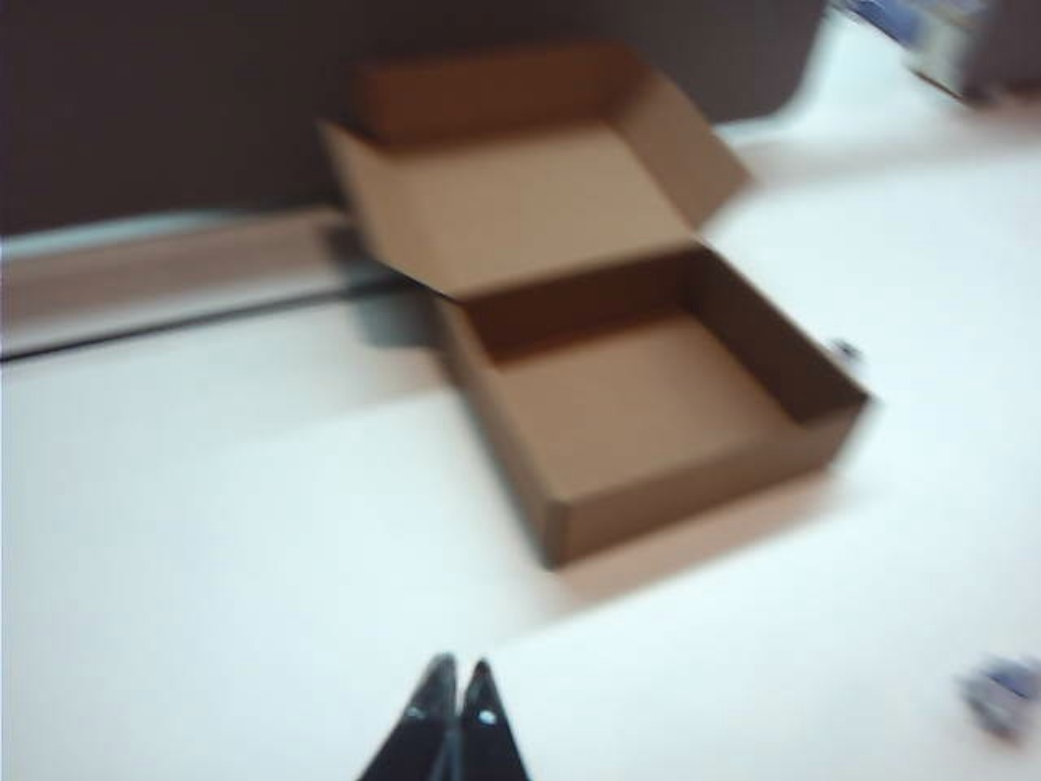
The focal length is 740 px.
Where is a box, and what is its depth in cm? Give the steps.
Location: (651, 409)
Endpoints: (437, 354), (746, 186)
Size in the image = sqrt((746 - 437)^2 + (354 - 186)^2) = 352 px
Real size: about 25.8 cm
Depth = focal length * real size / size in the image = 740 * 25.8 / 352 = 54.2 cm
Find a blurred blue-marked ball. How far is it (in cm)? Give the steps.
Location: (1001, 698)
Endpoints: (1000, 659), (1000, 737)
Size in the image = 737 - 659 = 78 px
Real size: about 3.9 cm
Depth = focal length * real size / size in the image = 740 * 3.9 / 78 = 37.0 cm
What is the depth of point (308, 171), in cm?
64.0
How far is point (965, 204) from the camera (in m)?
0.720
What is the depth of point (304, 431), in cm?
47.8
